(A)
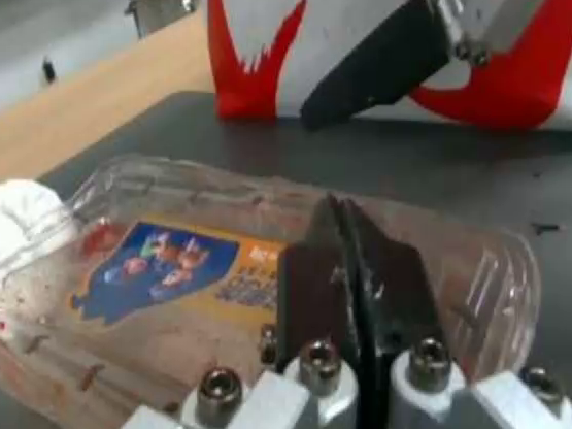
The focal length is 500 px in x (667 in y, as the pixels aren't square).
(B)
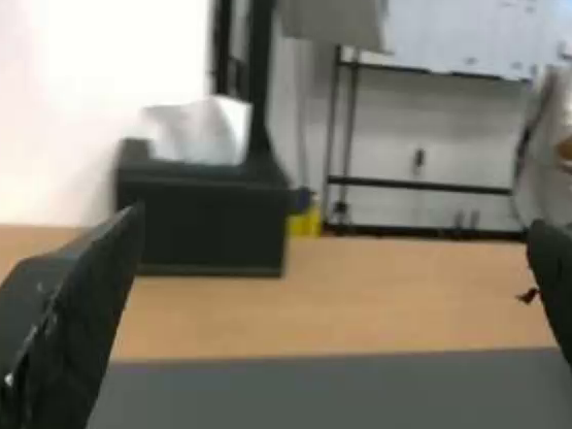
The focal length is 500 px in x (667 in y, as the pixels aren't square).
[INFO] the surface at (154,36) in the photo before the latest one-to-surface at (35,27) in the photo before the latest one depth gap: 192.2 cm
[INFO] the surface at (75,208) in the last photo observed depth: 67.0 cm
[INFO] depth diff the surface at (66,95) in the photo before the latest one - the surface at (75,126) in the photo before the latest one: 10.6 cm
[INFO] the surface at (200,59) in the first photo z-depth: 57.9 cm
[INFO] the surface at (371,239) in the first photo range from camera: 12.1 cm
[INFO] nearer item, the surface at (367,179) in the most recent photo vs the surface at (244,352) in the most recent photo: the surface at (244,352) in the most recent photo
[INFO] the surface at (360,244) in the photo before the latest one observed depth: 11.7 cm
